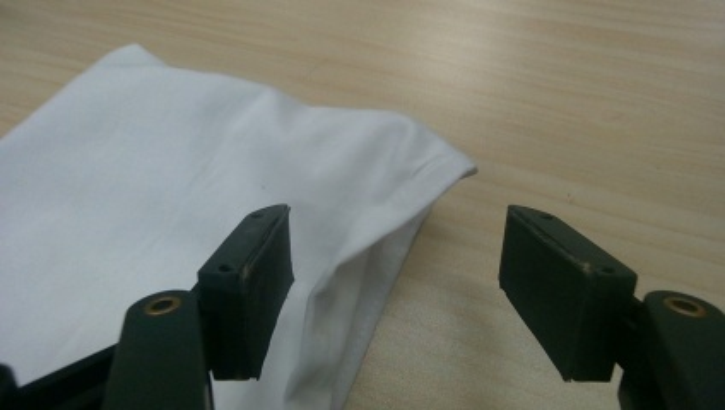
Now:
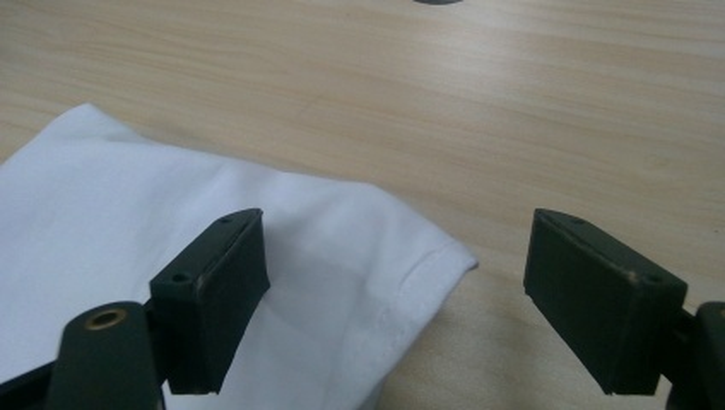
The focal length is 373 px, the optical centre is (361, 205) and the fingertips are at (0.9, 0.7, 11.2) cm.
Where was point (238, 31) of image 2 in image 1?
[249, 4]
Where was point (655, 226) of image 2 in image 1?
[610, 163]
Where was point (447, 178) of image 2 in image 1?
[439, 126]
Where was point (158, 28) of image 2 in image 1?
out of view
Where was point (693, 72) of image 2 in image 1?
[642, 48]
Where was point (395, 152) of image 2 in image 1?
[395, 105]
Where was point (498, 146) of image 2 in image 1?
[482, 101]
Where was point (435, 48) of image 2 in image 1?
[427, 24]
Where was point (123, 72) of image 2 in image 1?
[142, 36]
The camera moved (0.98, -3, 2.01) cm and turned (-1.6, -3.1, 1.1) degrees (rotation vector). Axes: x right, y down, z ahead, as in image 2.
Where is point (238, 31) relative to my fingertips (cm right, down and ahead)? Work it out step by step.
In image 1: (249, 4)
Lens distortion: small
With the camera's turn undone = (249, 4) rotated by (1.6, 3.1, -1.1) degrees = (265, -4)
Parallax in y = -4 - 31 = -35 px
Pixels from centre = -4 - 205 = -209 px
Depth = (focal length * move down - pixels from centre * move ahead) / parallax = (373 * (-3) - (-209) * 2.01) / (-35) = (-1119 - (-420.09)) / (-35) = -698.91 / (-35) = 20.0 cm
Right of the camera = (x - centre x) * depth / focal length = (238 - 361) * 20.0 / 373 = -6.6 cm
Down from the camera = (y - centre y) * depth / focal length = (31 - 205) * 20.0 / 373 = -9.3 cm
From the fingertips = (right, down, depth) - fingertips = (-6.6, -9.3, 20.0) - (0.9, 0.7, 11.2) = (-7.5, -10.0, 8.8) cm
Between the fingers? no
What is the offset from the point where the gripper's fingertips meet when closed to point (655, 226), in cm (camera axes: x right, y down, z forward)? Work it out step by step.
In image 1: (610, 163)
Lens distortion: small
With the camera's turn undone = (610, 163) rotated by (1.6, 3.1, -1.1) degrees = (640, 145)
Parallax in y = 145 - 226 = -81 px
Pixels from centre = 145 - 205 = -60 px
Depth = (focal length * move down - pixels from centre * move ahead) / parallax = (373 * (-3) - (-60) * 2.01) / (-81) = (-1119 - (-120.6)) / (-81) = -998.4 / (-81) = 12.3 cm
Right of the camera = (x - centre x) * depth / focal length = (655 - 361) * 12.3 / 373 = 9.7 cm
Down from the camera = (y - centre y) * depth / focal length = (226 - 205) * 12.3 / 373 = 0.7 cm
From the fingertips = (right, down, depth) - fingertips = (9.7, 0.7, 12.3) - (0.9, 0.7, 11.2) = (8.8, 0.0, 1.1) cm
Between the fingers? no
